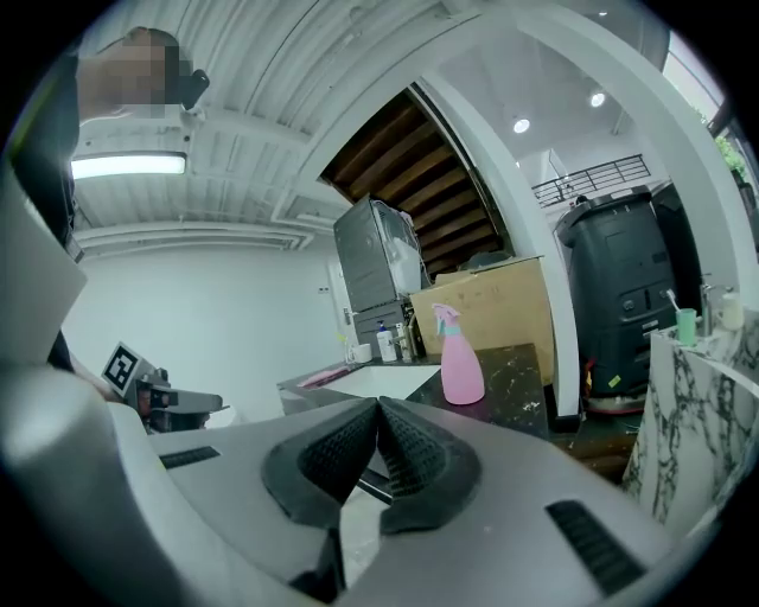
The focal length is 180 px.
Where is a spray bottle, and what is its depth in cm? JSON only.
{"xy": [463, 374], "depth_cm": 31.1}
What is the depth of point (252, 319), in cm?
209.1
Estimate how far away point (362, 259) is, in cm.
132.1
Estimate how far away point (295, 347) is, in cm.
242.9
